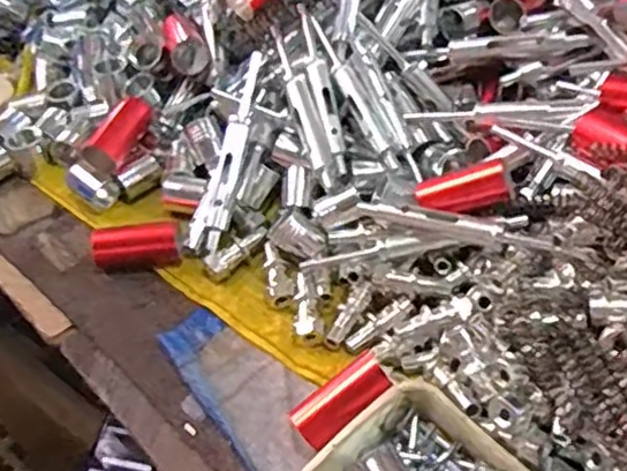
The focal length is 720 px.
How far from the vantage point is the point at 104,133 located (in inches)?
22.37

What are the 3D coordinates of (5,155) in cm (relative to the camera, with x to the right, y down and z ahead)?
(-25.5, -6.6, 60.5)

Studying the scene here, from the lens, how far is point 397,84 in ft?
1.885

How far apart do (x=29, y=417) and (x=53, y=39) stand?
67.4cm

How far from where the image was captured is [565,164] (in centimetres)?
45.8

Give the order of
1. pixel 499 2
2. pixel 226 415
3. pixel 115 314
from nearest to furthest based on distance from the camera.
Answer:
1. pixel 226 415
2. pixel 115 314
3. pixel 499 2

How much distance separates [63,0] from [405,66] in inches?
13.73

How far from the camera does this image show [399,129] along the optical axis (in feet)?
1.793

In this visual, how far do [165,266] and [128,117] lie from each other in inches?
5.14

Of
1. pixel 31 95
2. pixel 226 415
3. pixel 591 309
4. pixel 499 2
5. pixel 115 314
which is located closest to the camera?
pixel 591 309

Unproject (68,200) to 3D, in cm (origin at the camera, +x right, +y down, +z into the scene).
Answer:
(-19.6, -2.8, 58.5)

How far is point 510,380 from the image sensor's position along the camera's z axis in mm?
402

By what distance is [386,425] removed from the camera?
411mm

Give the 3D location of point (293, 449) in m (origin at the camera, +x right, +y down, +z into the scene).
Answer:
(-0.012, 0.130, 0.437)

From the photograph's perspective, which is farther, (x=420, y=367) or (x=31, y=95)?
(x=31, y=95)

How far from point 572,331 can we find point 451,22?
0.934 ft

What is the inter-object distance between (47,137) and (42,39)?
0.113 metres

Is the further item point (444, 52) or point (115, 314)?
point (444, 52)

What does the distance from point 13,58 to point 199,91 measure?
0.239 m

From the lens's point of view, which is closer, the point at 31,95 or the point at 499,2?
the point at 499,2

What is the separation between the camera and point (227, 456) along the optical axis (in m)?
0.437

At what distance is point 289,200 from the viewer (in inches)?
21.53

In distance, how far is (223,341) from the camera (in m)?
0.490
